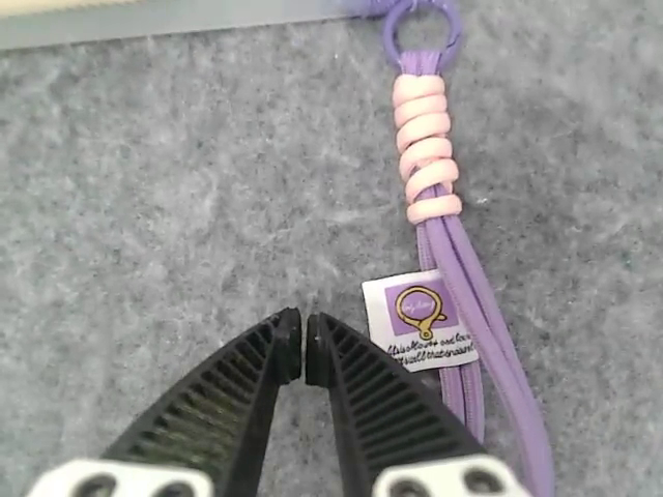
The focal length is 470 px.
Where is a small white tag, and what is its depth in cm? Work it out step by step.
Pixel: (415, 325)
Opposite edges: (409, 274), (428, 368)
Size in the image = sqrt((428 - 409)^2 + (368 - 274)^2) = 96 px
Real size ≈ 2.8 cm
Distance from the camera = focal length * real size / size in the image = 470 * 2.8 / 96 = 13.7 cm
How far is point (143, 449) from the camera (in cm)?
7.8
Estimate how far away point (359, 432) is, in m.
0.085
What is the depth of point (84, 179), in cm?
13.1
